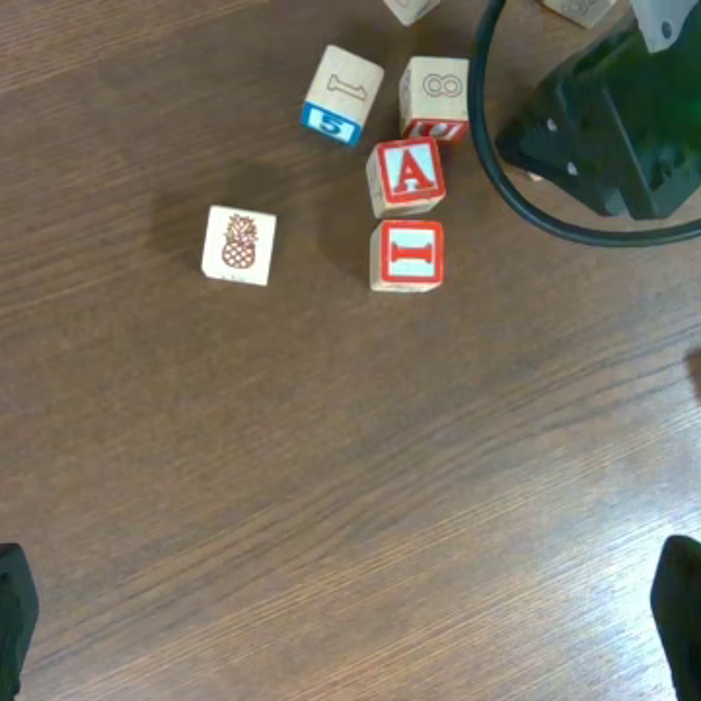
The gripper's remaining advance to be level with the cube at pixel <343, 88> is 25.2 cm.
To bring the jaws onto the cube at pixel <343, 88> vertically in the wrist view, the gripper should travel 5.3 cm up.
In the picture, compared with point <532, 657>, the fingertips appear higher.
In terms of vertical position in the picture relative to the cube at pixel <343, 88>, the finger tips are further down.
